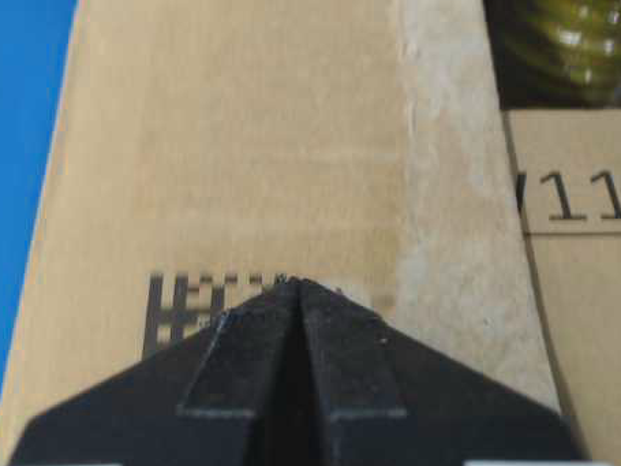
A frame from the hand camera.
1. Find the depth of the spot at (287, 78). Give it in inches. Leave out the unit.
7.9
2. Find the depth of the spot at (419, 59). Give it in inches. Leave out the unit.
8.1
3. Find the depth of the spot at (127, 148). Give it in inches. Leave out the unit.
7.3
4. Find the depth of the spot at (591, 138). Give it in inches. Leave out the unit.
7.7
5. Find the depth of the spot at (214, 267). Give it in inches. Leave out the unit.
6.7
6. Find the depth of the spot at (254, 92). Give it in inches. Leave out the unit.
7.8
